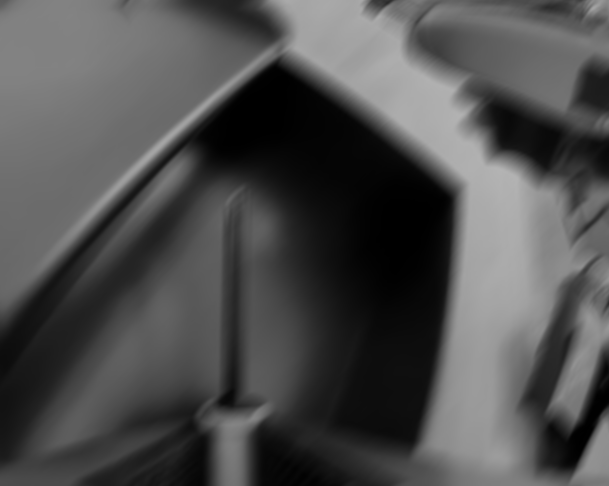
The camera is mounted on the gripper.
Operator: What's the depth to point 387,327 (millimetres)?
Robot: 145 millimetres
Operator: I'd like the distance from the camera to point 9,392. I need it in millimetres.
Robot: 73 millimetres
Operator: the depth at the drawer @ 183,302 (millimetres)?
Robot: 121 millimetres
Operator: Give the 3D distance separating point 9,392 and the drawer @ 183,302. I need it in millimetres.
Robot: 81 millimetres
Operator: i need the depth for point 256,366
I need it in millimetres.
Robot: 125 millimetres
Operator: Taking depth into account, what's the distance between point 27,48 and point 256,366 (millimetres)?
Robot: 157 millimetres
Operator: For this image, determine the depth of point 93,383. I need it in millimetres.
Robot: 91 millimetres
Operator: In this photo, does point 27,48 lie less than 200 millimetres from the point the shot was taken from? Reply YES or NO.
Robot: YES
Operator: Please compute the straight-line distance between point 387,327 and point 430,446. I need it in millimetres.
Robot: 77 millimetres
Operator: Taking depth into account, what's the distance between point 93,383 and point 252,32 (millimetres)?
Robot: 165 millimetres
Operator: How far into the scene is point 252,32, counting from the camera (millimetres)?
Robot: 127 millimetres
